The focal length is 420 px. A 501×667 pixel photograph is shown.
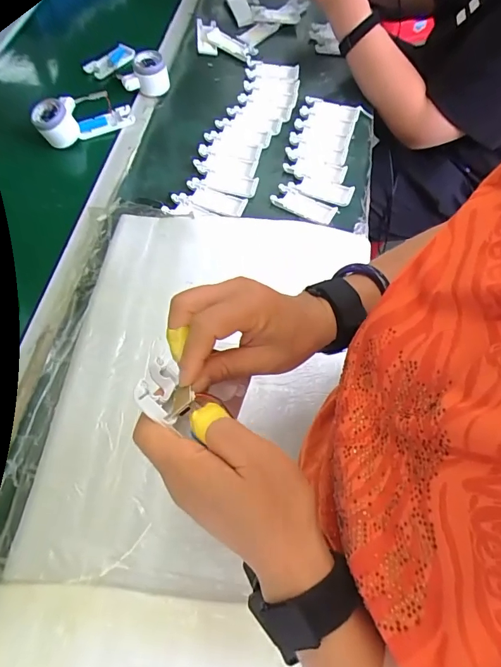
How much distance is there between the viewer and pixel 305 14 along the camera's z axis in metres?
0.89

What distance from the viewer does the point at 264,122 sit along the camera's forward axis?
76.6 cm

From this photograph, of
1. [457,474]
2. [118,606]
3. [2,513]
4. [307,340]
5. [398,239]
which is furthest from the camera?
[398,239]

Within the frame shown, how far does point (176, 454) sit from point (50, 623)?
318 millimetres

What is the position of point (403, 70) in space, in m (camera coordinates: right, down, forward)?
(0.282, -0.486, 0.772)

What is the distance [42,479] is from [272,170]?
1.877 feet

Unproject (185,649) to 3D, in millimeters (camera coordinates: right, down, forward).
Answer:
(-64, 307, 406)

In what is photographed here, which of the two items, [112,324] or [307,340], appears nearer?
[307,340]

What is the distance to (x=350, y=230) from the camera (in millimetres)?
654

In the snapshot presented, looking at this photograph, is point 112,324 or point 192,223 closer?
point 112,324

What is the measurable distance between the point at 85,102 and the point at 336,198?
0.46m

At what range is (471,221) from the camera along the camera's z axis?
0.24m

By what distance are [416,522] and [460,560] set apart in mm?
27

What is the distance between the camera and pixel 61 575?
16.99 inches

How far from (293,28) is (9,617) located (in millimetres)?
1101

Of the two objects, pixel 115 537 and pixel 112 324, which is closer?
pixel 115 537

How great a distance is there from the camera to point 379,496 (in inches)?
8.83

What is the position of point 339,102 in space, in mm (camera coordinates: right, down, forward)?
(169, -441, 796)

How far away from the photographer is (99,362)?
0.53m

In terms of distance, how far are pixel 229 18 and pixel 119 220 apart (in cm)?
55.3

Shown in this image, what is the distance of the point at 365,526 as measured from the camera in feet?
0.72

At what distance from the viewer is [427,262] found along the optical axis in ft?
0.81

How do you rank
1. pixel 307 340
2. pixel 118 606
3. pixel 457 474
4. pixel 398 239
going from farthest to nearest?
pixel 398 239
pixel 118 606
pixel 307 340
pixel 457 474
